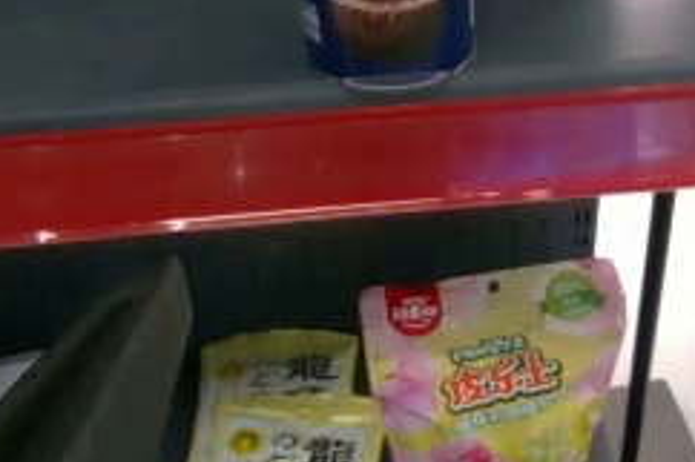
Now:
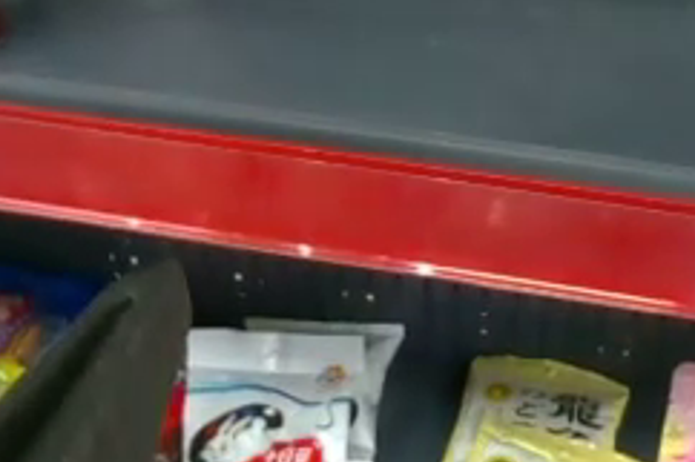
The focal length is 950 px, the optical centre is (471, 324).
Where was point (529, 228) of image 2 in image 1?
[112, 174]
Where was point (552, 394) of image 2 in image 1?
[284, 360]
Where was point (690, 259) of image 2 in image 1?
[265, 169]
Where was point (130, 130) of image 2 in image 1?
out of view
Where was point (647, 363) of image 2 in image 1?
hidden
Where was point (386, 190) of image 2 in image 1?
out of view
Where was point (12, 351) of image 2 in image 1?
out of view
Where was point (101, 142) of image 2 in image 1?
out of view
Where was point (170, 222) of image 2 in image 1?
out of view
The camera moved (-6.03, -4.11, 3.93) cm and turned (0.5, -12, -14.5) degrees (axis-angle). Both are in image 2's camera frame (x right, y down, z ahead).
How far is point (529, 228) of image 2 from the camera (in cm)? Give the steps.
Same point in image 1: (112, 174)
Lens distortion: small
Without the rotation = (112, 174) rotated by (-0.5, 12, 14.5) degrees = (368, 133)
Shift in x = 368 - 529 = -161 px
Pixels from centre = 368 - 471 = -103 px
Depth = (focal length * move right - pixels from centre * move ahead) / shift = (950 * (-6.03) - (-103) * 3.93) / (-161) = (-5728.5 - (-404.79)) / (-161) = -5323.71 / (-161) = 33.1 cm
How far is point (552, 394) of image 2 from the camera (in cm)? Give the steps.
Same point in image 1: (284, 360)
Lens distortion: small
Without the rotation = (284, 360) rotated by (-0.5, 12, 14.5) degrees = (479, 345)
Shift in x = 479 - 552 = -73 px
Pixels from centre = 479 - 471 = 8 px
Depth = (focal length * move right - pixels from centre * move ahead) / shift = (950 * (-6.03) - 8 * 3.93) / (-73) = (-5728.5 - 31.44) / (-73) = -5759.94 / (-73) = 78.9 cm
